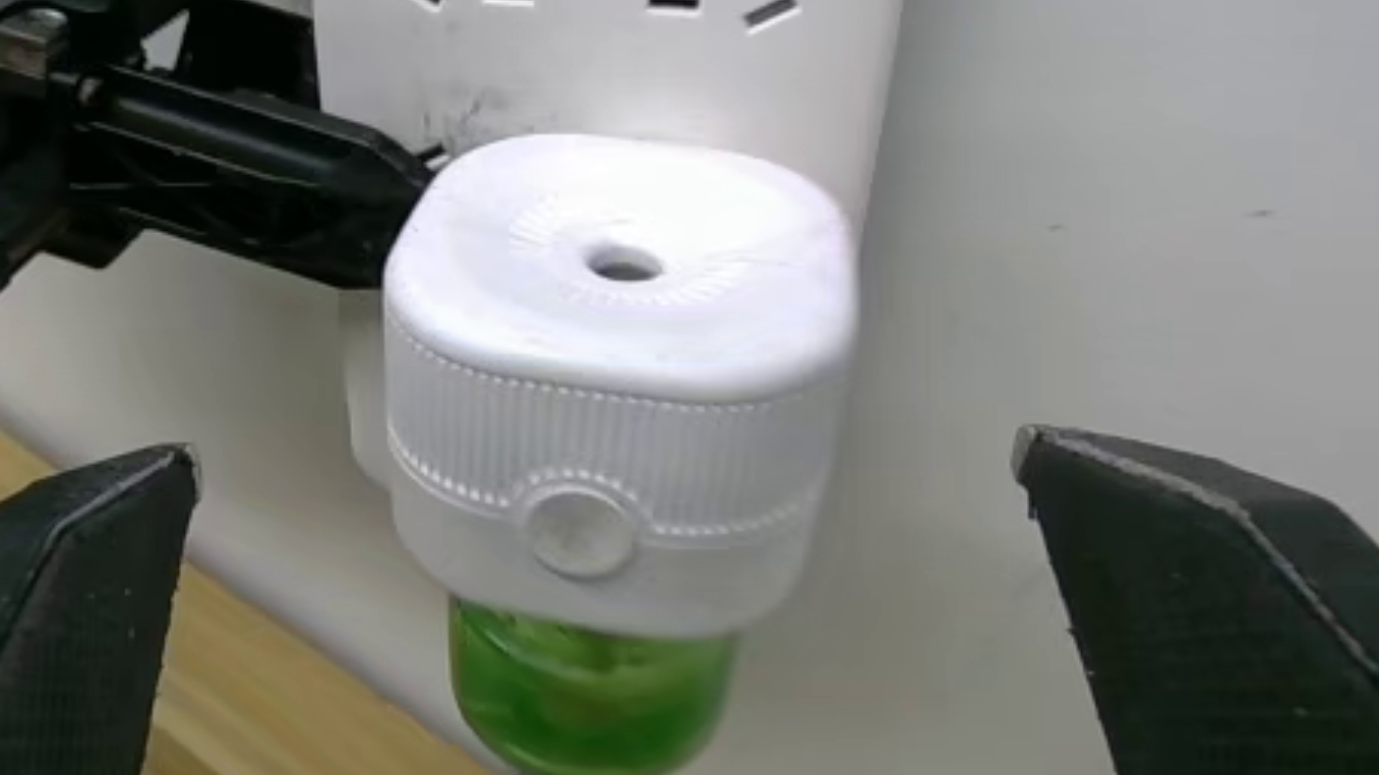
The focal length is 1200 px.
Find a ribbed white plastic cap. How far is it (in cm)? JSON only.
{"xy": [620, 315], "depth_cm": 12.8}
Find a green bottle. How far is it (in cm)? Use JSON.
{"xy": [587, 706], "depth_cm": 15.7}
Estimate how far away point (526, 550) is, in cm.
13.5
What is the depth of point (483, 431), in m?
0.128
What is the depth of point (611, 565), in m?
0.133
